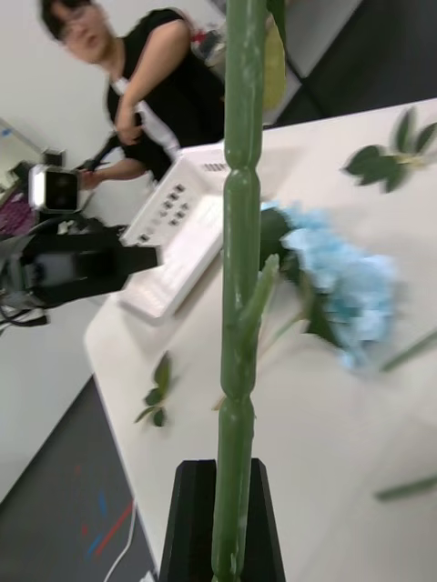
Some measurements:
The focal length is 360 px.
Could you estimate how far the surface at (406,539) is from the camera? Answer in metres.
The depth is 0.274 metres.
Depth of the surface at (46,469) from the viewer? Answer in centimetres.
Roughly 249.3 centimetres.
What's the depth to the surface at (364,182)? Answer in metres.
0.518 metres or so.
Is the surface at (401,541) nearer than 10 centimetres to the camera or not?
no
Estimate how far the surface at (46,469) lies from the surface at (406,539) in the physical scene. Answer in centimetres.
Approximately 279.3 centimetres.
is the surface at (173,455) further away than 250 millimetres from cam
yes
